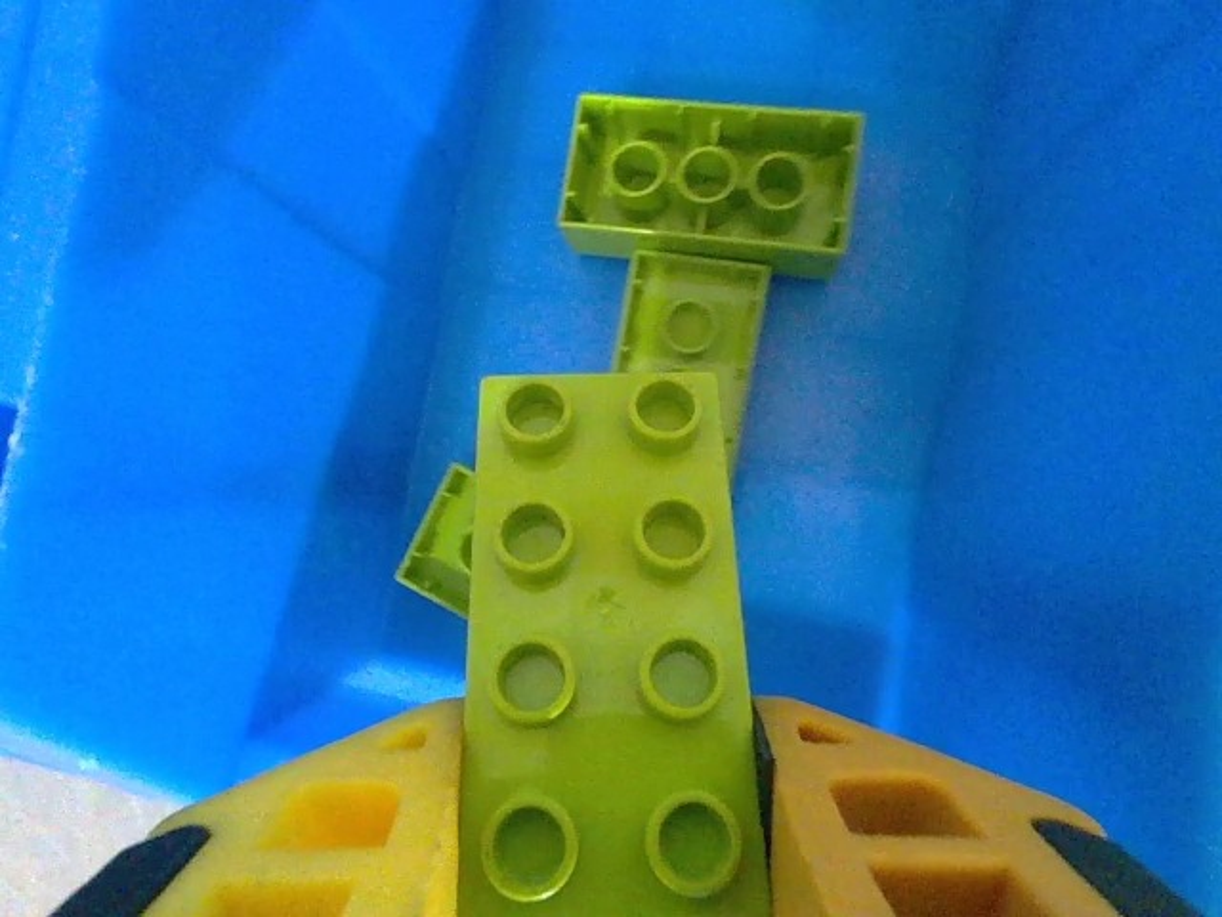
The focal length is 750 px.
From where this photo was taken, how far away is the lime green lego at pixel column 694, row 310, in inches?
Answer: 6.9 inches
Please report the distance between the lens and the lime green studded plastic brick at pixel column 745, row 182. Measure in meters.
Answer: 0.171 meters
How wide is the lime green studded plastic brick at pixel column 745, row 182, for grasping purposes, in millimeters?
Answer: 32 millimeters
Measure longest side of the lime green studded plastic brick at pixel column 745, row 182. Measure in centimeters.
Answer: 6.5 centimeters
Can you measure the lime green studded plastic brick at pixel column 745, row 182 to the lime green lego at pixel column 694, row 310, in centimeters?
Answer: 3.1 centimeters
